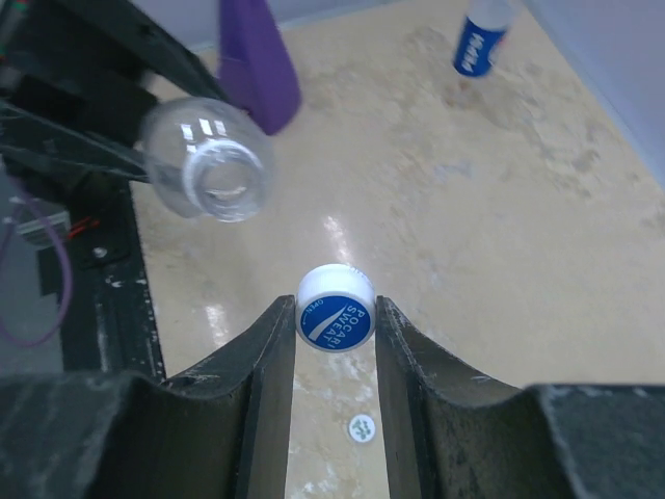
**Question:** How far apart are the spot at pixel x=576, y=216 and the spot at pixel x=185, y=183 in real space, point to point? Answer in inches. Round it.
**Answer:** 21

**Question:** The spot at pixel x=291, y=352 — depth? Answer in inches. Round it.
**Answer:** 4

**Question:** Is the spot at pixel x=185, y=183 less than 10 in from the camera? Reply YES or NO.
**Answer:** YES

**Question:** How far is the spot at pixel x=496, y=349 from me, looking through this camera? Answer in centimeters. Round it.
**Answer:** 49

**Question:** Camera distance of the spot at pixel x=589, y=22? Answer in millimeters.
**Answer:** 633

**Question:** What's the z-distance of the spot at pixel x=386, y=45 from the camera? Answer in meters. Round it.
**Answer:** 0.67

